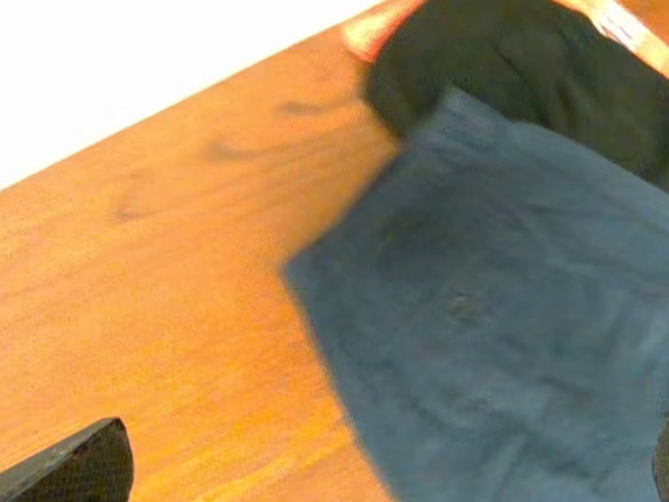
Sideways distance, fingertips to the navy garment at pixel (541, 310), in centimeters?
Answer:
right 9.8 centimeters
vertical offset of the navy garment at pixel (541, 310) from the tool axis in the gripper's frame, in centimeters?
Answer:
down 9.9 centimeters
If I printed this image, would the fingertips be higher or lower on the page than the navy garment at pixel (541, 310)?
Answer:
lower
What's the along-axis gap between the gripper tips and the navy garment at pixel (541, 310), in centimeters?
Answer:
23.1 centimeters
